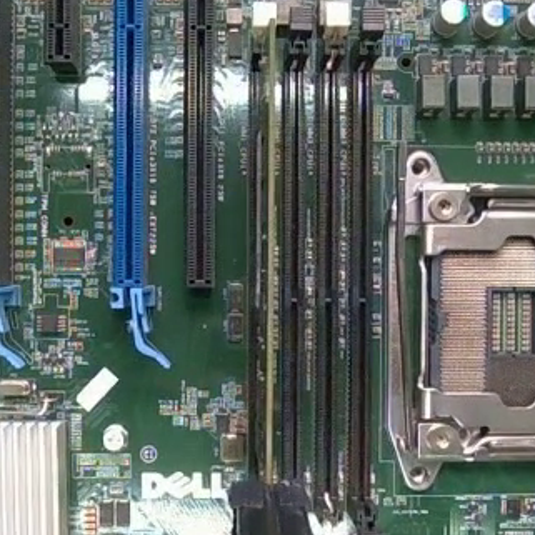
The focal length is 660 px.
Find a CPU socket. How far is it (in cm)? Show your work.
Pixel: (509, 275)
Edge pixels: (512, 185), (512, 460)
Size in pixels = 460 - 185 = 275 px
Physical size ≈ 8.3 cm
Depth = focal length × physical size / size in pixels = 660 × 8.3 / 275 = 19.9 cm
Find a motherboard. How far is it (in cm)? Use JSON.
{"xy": [260, 159], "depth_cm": 19.6}
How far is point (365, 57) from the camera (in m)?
0.190
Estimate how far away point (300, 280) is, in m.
0.197
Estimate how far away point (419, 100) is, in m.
0.198
